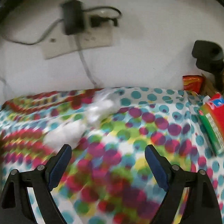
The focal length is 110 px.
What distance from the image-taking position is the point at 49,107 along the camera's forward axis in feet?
0.82

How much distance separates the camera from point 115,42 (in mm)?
190

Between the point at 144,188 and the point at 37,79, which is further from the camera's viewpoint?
the point at 37,79

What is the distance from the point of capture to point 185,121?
16.5 cm

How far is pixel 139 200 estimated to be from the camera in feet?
0.34

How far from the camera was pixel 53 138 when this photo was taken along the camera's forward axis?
142 mm

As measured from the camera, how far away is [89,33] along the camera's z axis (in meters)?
0.17

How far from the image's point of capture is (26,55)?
0.19 m

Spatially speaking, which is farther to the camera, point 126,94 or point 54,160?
point 126,94

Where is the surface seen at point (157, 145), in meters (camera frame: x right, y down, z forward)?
(0.076, 0.055, 0.157)

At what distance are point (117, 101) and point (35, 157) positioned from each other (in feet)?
0.67

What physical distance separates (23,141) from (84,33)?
279 mm

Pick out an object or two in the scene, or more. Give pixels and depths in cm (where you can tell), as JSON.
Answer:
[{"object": "polka-dot cloth", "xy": [143, 134], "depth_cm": 17.6}, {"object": "socket plate", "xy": [82, 44], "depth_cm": 18.9}, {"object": "red-and-green carton", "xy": [220, 122]}]

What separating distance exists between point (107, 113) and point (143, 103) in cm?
8.8

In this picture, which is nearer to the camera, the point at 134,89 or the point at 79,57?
the point at 79,57

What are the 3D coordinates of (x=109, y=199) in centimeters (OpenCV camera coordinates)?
(-0.2, 11.8, 10.8)

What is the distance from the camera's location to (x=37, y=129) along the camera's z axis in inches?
8.03

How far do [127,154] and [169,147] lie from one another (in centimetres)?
7.2
